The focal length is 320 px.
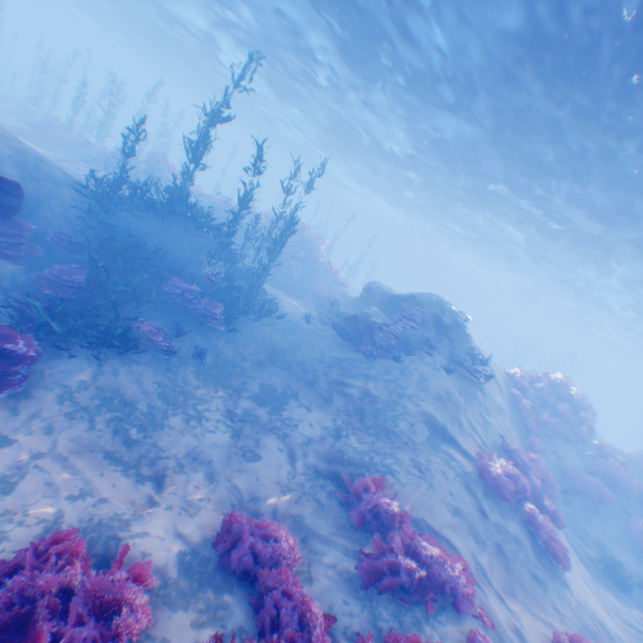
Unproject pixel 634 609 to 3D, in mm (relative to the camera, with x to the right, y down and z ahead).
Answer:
(10731, 9869, 11023)

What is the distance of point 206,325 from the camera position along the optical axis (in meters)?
11.3

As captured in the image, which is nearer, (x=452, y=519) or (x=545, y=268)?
(x=452, y=519)

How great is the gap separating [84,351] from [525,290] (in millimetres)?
54039

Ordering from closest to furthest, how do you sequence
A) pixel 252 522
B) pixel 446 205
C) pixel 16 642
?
pixel 16 642, pixel 252 522, pixel 446 205

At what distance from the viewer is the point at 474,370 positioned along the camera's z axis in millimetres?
13195

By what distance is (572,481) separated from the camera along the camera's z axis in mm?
14555

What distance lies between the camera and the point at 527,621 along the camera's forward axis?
267 inches

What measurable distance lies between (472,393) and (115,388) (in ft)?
41.4

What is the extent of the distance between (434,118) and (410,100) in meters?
1.57

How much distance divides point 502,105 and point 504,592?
54.7ft

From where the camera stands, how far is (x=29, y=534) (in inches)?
191

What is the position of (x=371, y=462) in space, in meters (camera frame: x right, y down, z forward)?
(1.38, 3.93, 8.95)

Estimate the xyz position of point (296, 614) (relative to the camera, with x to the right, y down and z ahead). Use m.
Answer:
(-0.35, 4.18, 4.59)

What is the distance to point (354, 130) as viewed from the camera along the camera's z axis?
25.5 metres

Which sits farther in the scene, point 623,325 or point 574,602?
point 623,325

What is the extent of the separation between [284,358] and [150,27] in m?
37.0

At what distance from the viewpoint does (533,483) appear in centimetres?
1150

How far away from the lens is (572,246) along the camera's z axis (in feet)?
75.6

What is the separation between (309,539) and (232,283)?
10.5 metres

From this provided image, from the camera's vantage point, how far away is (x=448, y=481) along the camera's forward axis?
30.0 feet

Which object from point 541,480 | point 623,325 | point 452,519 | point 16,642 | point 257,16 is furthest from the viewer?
point 623,325

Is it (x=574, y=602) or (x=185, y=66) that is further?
(x=185, y=66)
